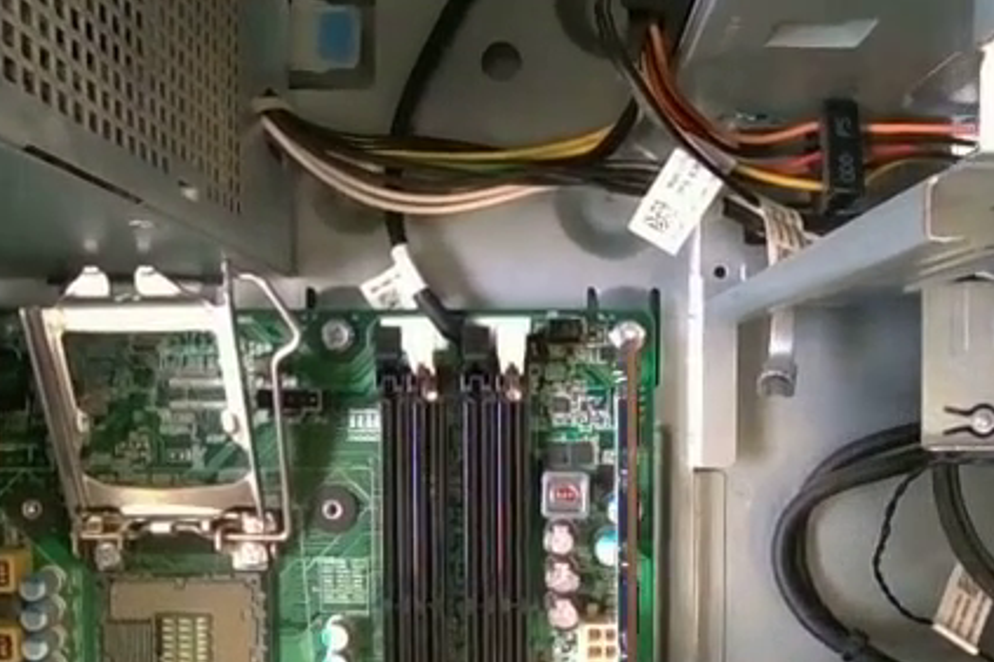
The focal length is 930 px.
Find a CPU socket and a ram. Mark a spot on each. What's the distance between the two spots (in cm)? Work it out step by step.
CPU socket: at (175, 660), depth: about 23.2 cm
Ram: at (626, 524), depth: about 22.9 cm
Gap in the image plane: about 11.8 cm
Depth gap = 23.2 - 22.9 = 0.3 cm
Total distance = sqrt(gap in the image plane^2 + depth gap^2) = sqrt(11.8^2 + 0.3^2) = 11.8 cm
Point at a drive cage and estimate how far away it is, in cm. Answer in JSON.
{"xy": [985, 50], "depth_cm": 8.6}
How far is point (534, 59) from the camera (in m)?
0.238
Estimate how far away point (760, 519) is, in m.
0.250
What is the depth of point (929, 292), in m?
0.191
